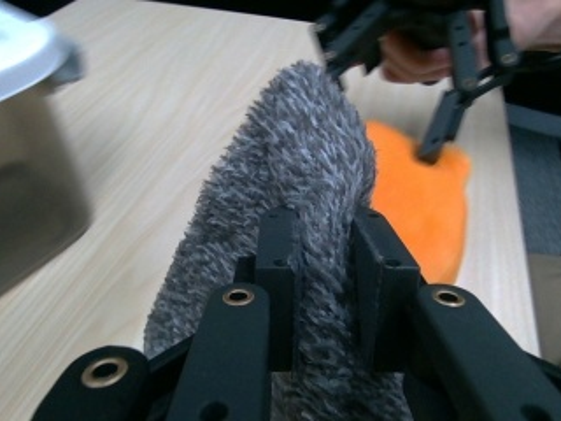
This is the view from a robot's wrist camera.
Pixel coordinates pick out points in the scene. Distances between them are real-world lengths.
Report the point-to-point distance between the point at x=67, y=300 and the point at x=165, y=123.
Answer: My estimate is 18.8 centimeters.
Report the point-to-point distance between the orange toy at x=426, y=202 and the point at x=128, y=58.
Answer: My estimate is 40.4 centimeters.
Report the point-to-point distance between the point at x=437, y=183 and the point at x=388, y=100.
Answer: My estimate is 22.5 centimeters.
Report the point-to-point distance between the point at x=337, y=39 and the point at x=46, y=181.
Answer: My estimate is 19.4 centimeters.
